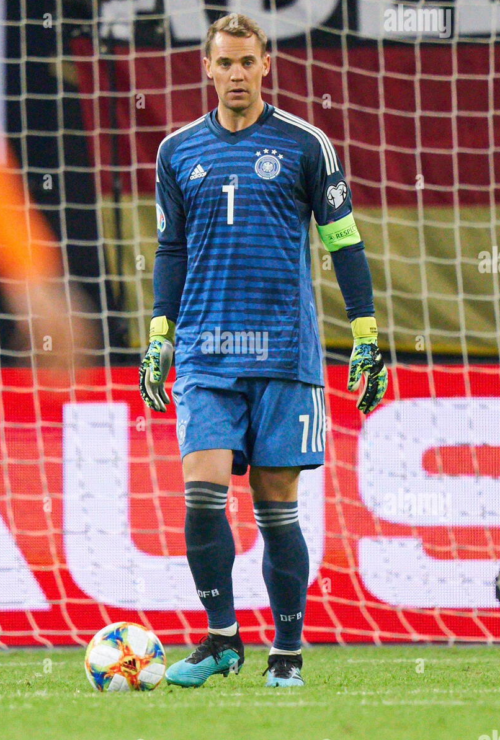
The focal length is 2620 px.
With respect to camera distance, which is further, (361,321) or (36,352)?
(36,352)

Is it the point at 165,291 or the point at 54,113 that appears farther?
the point at 54,113

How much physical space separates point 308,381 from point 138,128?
4338 mm

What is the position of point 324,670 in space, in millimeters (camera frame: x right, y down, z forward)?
(255, 1025, 8946)

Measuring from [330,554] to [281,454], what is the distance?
3.49 m

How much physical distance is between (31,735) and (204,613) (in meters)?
4.50

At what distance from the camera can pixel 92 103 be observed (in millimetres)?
11653

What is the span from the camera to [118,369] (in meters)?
11.0

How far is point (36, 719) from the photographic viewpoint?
662 cm

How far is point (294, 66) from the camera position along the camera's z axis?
38.5ft

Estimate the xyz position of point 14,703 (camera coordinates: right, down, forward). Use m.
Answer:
(-0.65, 0.93, 7.28)

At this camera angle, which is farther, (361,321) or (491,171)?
(491,171)

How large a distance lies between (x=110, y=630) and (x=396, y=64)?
15.8ft

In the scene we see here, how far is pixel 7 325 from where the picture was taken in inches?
445

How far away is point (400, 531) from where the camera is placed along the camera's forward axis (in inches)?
423

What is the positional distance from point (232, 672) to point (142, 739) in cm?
157

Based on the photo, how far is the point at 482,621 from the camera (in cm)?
1057

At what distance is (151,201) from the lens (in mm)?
11537

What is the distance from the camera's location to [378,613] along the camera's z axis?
35.1 feet

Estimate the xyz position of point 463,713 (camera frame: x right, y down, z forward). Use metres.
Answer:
(0.56, 0.90, 6.88)

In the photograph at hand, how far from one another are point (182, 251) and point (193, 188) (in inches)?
12.6
